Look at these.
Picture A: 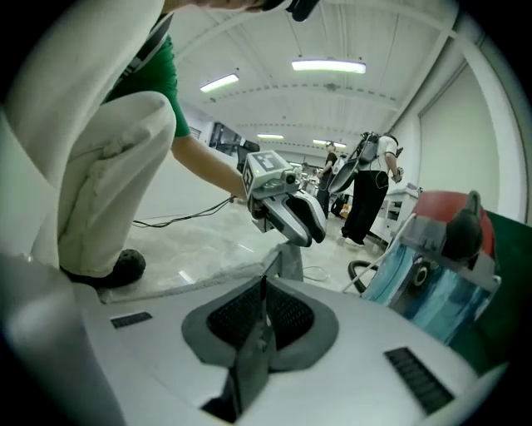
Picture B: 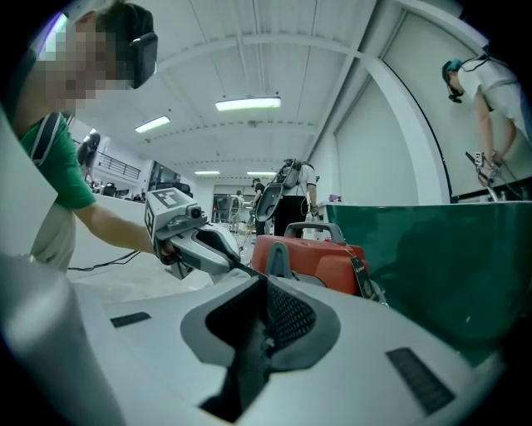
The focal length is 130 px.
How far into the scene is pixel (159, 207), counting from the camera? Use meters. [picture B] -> 0.16m
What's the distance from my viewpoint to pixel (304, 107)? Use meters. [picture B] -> 2.09m
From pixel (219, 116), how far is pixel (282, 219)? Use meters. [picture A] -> 6.06m
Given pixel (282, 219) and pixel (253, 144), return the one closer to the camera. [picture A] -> Pixel (282, 219)
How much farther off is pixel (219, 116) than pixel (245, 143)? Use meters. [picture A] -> 2.07m
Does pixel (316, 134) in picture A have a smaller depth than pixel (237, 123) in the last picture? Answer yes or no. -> No
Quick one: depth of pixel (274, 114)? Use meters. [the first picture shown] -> 3.64m
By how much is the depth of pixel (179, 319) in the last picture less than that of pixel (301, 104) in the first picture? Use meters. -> 2.72m
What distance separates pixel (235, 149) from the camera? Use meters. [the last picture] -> 3.99m
